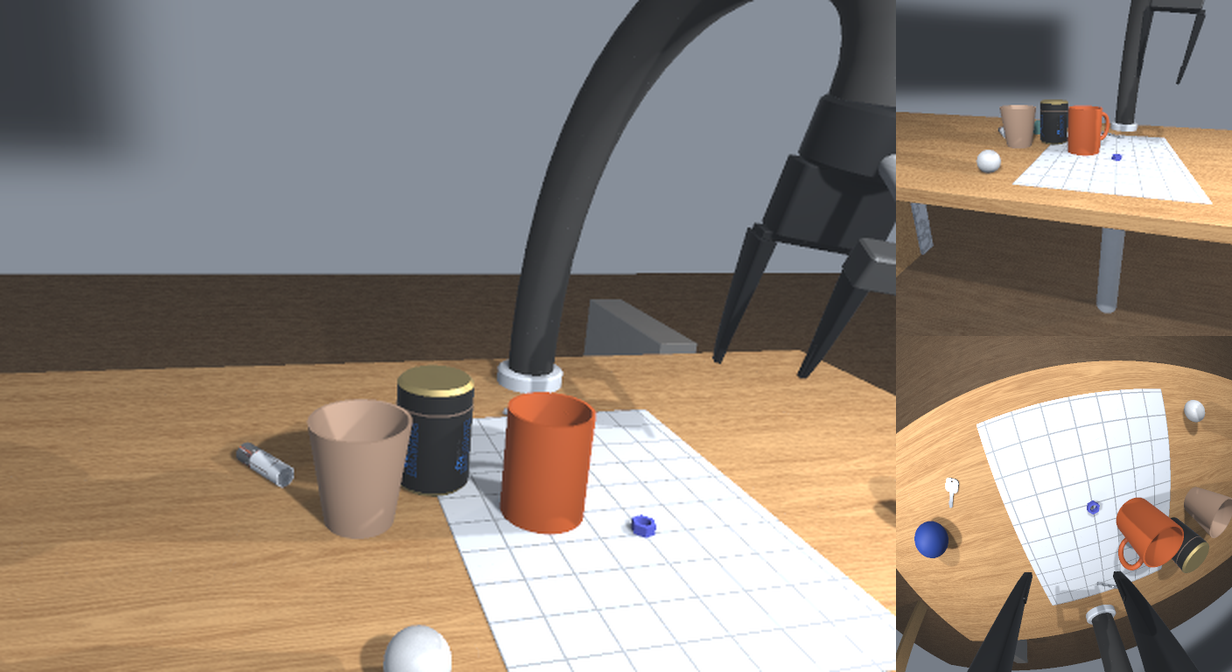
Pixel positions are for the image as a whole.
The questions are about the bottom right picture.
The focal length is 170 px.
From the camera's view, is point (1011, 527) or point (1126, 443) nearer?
point (1126, 443)

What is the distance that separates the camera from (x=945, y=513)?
261mm

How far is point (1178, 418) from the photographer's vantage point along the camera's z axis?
252 mm

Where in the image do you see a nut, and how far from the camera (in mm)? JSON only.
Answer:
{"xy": [1094, 509], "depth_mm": 294}

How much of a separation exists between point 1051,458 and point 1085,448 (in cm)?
5.4

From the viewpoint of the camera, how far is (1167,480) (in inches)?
11.74

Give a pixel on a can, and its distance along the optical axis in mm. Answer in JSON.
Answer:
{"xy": [1190, 549], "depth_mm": 247}

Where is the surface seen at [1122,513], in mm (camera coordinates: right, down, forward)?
(103, 16, 295)

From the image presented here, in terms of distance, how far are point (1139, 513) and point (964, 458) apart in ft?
0.945

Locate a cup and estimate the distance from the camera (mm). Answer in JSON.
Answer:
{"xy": [1207, 508], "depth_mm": 252}

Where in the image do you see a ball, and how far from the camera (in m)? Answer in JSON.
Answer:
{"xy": [931, 539], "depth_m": 0.218}

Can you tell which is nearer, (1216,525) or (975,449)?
(975,449)

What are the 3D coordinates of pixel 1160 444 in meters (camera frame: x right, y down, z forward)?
(0.174, -0.106, 0.268)

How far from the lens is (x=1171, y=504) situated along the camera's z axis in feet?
1.065

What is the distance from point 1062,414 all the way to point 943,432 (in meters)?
0.187

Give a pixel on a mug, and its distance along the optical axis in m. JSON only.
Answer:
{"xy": [1144, 530], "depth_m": 0.231}

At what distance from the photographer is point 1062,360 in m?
0.800

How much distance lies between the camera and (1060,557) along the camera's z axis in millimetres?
332

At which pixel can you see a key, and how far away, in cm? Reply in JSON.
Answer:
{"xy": [951, 488], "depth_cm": 24.4}

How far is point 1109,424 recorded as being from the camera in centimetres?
24.4

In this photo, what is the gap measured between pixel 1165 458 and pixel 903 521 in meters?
0.538

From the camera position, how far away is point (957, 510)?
0.263 m

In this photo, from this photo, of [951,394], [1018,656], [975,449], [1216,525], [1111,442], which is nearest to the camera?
[975,449]
